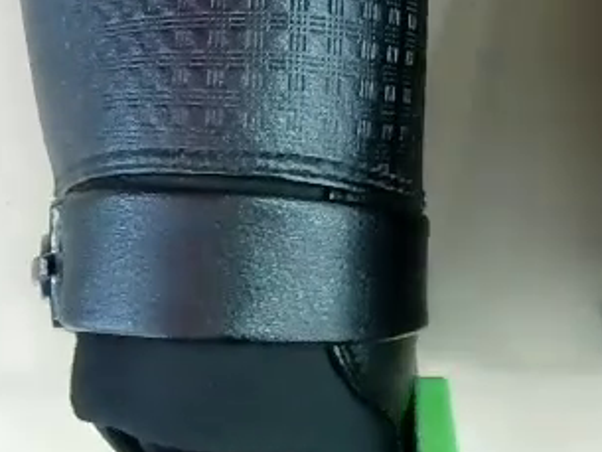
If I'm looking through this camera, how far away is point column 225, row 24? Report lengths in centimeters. ~10.3 centimeters
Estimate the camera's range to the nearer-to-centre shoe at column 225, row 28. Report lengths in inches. ~4.1 inches
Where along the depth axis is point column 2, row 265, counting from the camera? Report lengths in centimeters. ~23.8 centimeters
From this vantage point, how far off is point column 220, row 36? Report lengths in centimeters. ~10.3 centimeters
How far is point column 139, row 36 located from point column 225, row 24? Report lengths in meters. ~0.014 meters
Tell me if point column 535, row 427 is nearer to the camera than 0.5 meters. yes
